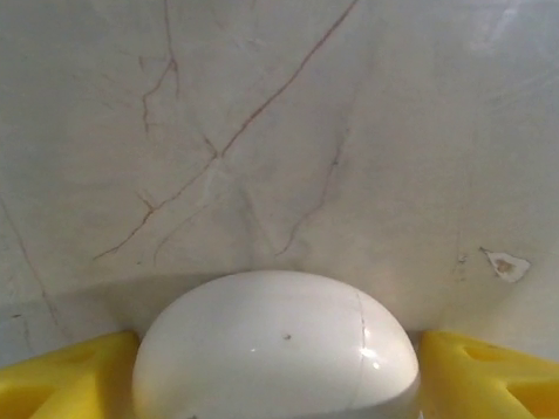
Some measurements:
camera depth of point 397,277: 8 cm.
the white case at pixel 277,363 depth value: 7 cm.
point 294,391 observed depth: 7 cm.
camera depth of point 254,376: 7 cm.
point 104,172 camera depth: 7 cm.
